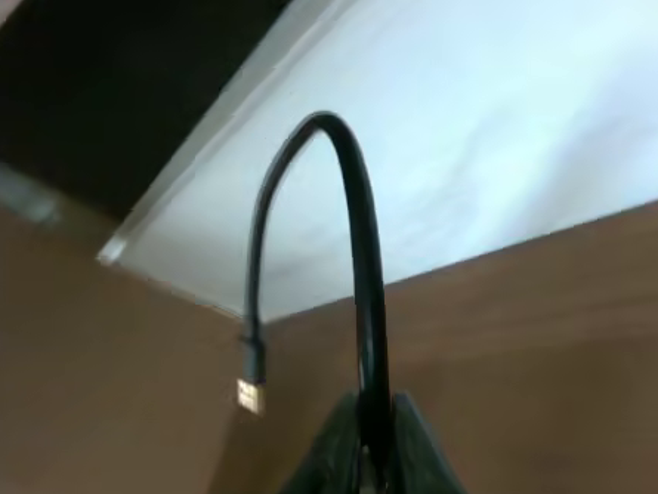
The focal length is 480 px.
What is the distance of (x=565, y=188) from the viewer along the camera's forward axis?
499mm

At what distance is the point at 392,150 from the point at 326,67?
12.1cm

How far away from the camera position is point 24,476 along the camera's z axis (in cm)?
87.8

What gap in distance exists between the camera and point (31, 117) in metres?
1.045

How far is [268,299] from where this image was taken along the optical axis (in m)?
1.037

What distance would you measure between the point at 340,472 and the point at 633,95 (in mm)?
437

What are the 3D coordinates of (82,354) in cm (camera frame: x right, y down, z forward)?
(-46.9, 20.5, 97.4)

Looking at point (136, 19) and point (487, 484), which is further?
point (136, 19)

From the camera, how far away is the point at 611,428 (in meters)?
0.412

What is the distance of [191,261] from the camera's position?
3.138ft

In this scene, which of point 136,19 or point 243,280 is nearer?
point 243,280

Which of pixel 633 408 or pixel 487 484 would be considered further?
pixel 487 484

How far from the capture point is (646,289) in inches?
17.31

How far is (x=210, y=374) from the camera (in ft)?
3.572

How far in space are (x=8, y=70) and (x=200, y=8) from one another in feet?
1.447

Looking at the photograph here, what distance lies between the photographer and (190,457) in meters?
1.019

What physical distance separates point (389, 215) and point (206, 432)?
687mm

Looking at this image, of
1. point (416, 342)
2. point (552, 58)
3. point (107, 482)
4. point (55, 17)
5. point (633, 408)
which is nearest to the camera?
point (552, 58)

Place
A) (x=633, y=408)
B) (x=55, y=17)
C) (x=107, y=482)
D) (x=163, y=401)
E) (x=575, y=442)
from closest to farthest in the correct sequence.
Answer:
(x=633, y=408), (x=575, y=442), (x=107, y=482), (x=163, y=401), (x=55, y=17)

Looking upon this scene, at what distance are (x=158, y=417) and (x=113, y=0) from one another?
3.050ft

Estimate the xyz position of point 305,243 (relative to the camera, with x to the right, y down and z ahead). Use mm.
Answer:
(-35, -6, 770)

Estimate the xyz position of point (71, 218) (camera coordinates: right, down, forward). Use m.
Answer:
(-0.529, -0.061, 1.053)

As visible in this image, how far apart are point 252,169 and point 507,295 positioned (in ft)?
1.190
